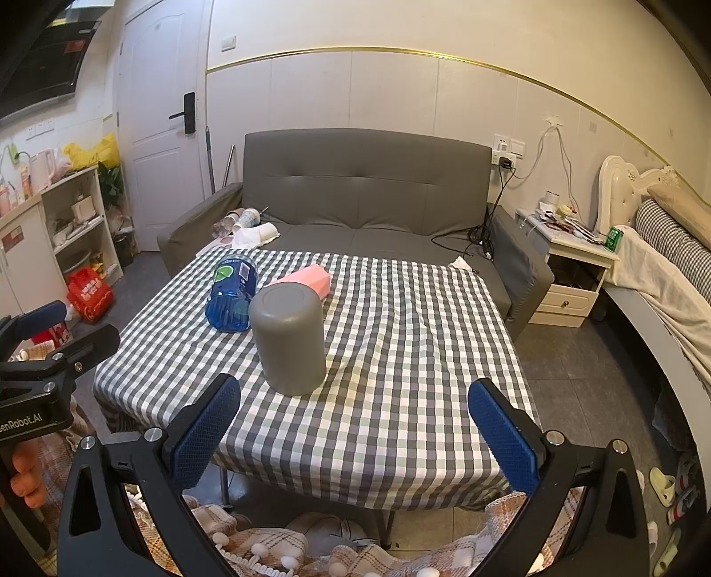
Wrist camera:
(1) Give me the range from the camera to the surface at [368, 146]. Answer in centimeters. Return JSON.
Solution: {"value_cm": 105.5}
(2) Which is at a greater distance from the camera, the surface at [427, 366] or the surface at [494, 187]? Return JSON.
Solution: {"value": "surface at [494, 187]"}
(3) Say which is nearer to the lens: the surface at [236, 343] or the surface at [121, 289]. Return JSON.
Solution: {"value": "surface at [236, 343]"}
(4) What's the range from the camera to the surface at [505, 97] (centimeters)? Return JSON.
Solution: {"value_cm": 87.6}
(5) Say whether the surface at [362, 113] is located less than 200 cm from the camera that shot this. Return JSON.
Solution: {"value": true}
